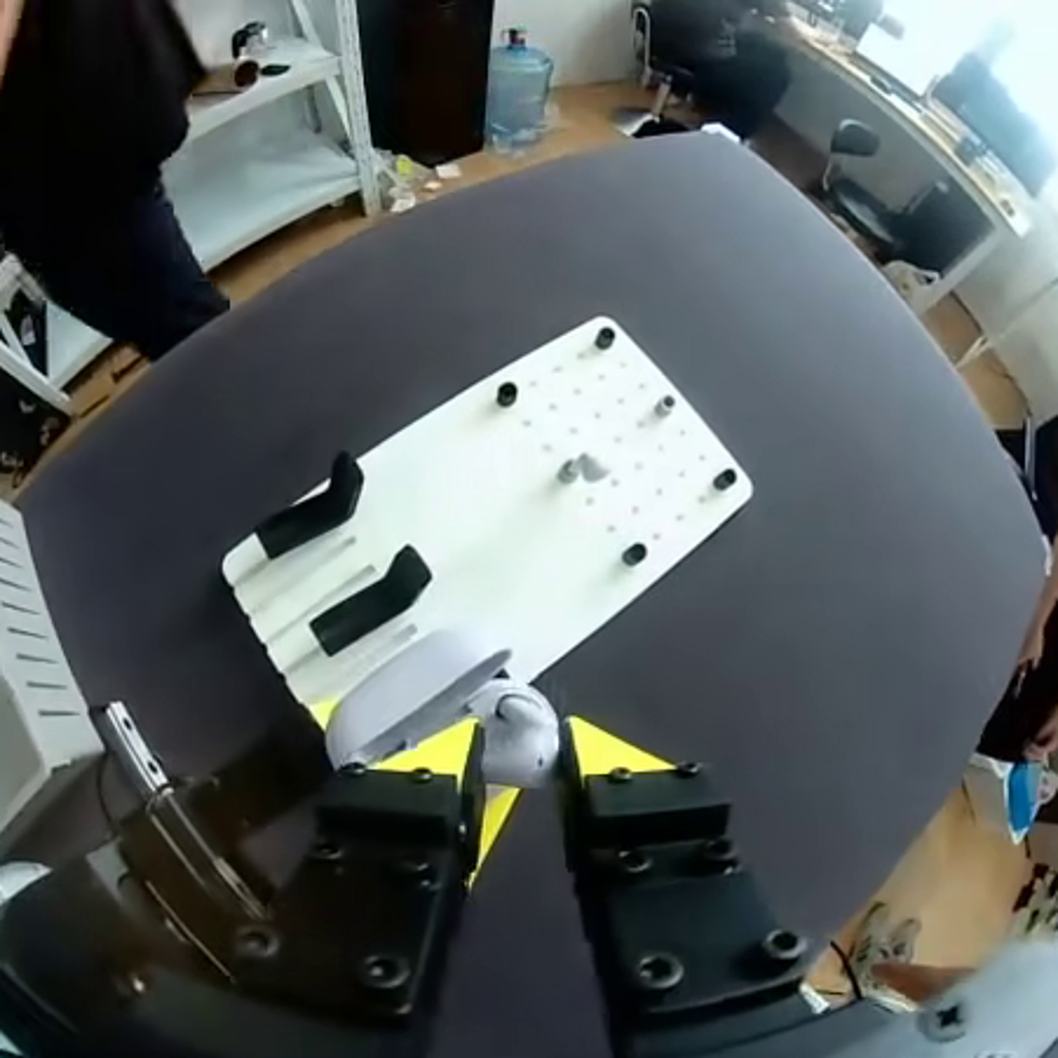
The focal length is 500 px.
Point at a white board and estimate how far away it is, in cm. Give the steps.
Pixel: (524, 550)
Endpoints: (407, 427), (566, 650)
Apparent size = √((566 − 407)² + (650 − 427)²) = 274 px
Physical size ≈ 15.9 cm
Depth = focal length × physical size / apparent size = 500 × 15.9 / 274 = 29.0 cm
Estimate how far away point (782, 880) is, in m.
0.252
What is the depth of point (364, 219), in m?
1.189
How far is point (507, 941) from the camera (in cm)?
22.6
